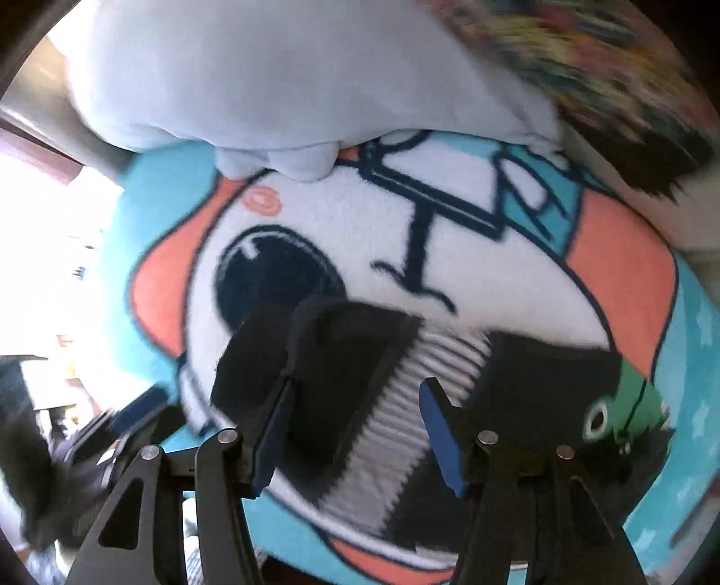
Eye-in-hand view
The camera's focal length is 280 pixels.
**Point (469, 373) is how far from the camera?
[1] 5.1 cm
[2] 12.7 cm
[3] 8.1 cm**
2

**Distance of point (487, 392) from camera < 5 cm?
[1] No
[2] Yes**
1

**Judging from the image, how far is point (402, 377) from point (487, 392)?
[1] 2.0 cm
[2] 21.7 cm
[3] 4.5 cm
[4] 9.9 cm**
3

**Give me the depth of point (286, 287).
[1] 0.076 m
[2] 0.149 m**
2

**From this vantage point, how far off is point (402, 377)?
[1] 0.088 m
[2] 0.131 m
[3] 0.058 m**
2

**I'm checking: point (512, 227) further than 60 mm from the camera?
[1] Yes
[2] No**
1

